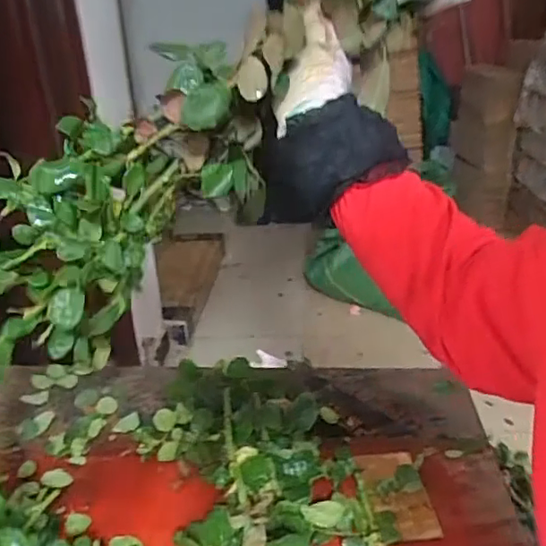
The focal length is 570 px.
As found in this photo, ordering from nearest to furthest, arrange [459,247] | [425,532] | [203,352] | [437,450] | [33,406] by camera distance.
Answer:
[459,247], [425,532], [437,450], [33,406], [203,352]

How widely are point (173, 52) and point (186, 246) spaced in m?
1.93

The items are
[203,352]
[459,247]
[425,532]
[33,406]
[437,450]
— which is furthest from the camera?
[203,352]

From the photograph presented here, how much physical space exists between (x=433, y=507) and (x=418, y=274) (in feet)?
1.20

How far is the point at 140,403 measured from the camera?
898 mm

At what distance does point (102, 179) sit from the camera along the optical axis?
1.841 feet

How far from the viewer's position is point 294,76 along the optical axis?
511mm

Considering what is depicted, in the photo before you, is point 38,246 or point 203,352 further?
point 203,352

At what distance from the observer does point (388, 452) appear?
78.1cm

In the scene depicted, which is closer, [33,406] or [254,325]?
[33,406]

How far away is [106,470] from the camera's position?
0.76 metres

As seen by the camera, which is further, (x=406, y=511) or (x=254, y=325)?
(x=254, y=325)

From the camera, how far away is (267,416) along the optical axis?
2.476ft

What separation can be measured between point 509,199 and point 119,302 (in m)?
2.03

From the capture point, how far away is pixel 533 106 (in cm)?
216.2

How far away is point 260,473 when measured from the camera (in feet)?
2.24

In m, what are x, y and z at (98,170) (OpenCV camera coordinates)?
(-0.171, -0.100, 0.555)

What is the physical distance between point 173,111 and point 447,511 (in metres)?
0.55

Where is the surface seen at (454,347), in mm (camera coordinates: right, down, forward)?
(141, 58, 449)

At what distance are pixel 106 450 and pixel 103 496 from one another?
82mm

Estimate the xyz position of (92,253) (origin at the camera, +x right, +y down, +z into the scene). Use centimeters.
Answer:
(-19.0, -2.0, 59.6)

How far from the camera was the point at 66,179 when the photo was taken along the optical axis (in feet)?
1.77

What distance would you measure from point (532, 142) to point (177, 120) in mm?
1975
